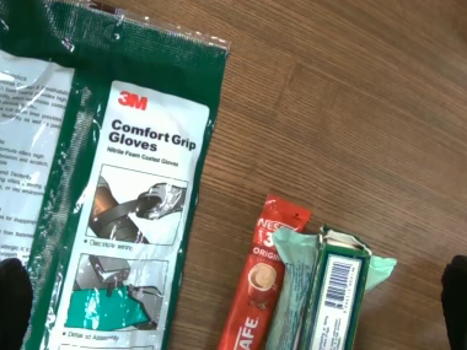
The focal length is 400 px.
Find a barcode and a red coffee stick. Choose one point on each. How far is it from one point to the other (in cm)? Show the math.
Barcode: pixel (341, 268), depth: about 20.1 cm
Red coffee stick: pixel (283, 214), depth: about 25.5 cm
Gap in the image plane: about 2.9 cm
Depth gap = 25.5 - 20.1 = 5.4 cm
Total distance = sqrt(gap in the image plane^2 + depth gap^2) = sqrt(2.9^2 + 5.4^2) = 6.1 cm
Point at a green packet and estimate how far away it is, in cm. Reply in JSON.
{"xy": [81, 116], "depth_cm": 21.2}
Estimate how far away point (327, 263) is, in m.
0.201
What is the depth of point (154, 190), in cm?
22.3
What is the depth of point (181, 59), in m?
0.244
